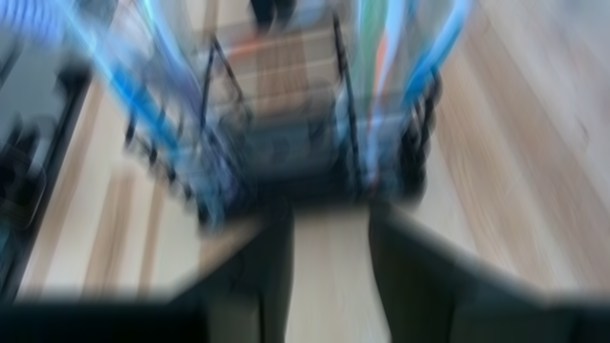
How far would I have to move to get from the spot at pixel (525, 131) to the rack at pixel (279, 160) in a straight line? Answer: My estimate is 18.2 centimetres.
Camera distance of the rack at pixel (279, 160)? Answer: 18.7 centimetres.
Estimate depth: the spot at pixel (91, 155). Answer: I'd say 31.4 centimetres.
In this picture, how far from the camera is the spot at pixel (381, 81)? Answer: About 15.8 centimetres.
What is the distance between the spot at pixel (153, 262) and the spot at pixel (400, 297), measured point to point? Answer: Just about 21.4 centimetres.
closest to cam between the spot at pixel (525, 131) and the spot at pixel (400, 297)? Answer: The spot at pixel (400, 297), it seems.
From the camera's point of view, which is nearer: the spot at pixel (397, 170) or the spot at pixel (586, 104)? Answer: The spot at pixel (397, 170), by the look of it.
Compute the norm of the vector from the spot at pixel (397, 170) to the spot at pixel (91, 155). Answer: Estimated: 26.4 centimetres.
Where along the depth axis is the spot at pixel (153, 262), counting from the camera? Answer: 25.0 centimetres from the camera.
